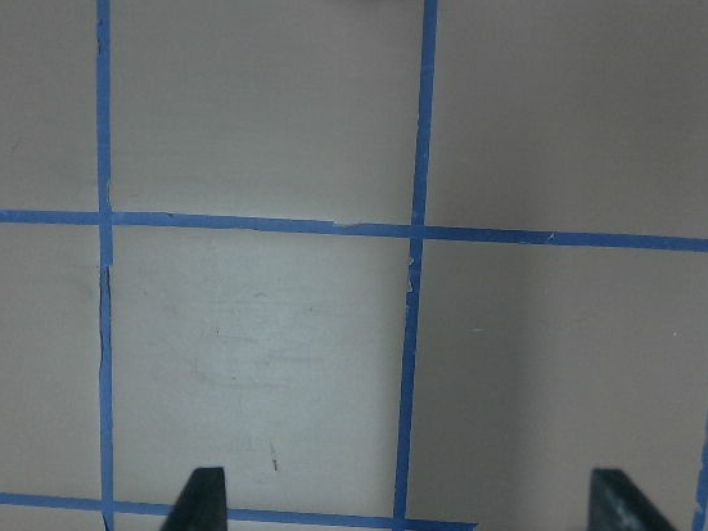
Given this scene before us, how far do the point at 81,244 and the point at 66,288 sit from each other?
0.038 meters

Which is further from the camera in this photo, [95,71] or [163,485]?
[163,485]

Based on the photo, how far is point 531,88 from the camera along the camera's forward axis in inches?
17.30

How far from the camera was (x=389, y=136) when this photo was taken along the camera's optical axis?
0.448 m

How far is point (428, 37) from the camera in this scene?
43.7cm

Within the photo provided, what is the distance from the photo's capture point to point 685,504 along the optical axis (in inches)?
18.79

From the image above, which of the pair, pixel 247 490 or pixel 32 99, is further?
pixel 247 490

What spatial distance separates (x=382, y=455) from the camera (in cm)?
48.1

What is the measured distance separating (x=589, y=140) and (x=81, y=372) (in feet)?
1.425

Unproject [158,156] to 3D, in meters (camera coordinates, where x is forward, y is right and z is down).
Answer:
(0.456, -0.149, -0.083)

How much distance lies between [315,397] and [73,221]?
0.234m

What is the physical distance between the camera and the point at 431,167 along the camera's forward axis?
450 mm

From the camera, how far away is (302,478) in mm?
486

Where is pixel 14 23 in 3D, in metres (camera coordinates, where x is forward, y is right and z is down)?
(0.446, -0.254, -0.181)

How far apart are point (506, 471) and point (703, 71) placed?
0.338 meters

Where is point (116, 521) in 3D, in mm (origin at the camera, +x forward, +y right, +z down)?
(496, -198, 213)

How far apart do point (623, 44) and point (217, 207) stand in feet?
1.063

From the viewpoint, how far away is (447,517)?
486 mm

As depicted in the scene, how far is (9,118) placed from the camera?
455 mm

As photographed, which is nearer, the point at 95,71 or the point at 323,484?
the point at 95,71

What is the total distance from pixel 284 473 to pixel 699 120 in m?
0.420
